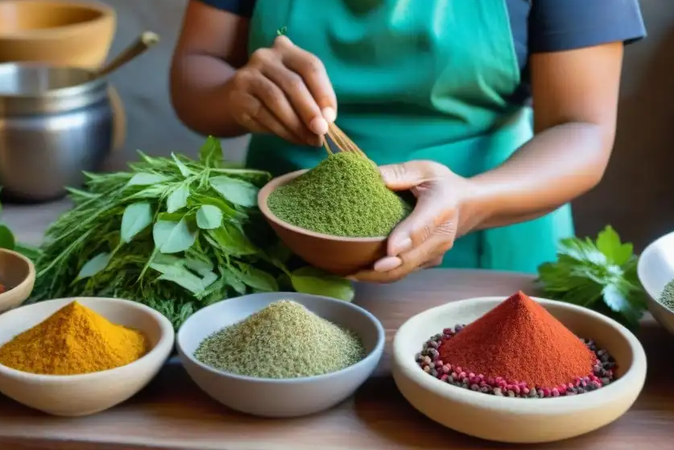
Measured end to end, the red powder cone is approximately 0.12 m.
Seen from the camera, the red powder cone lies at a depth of 1.20 m.
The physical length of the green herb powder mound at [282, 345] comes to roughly 0.14 m.
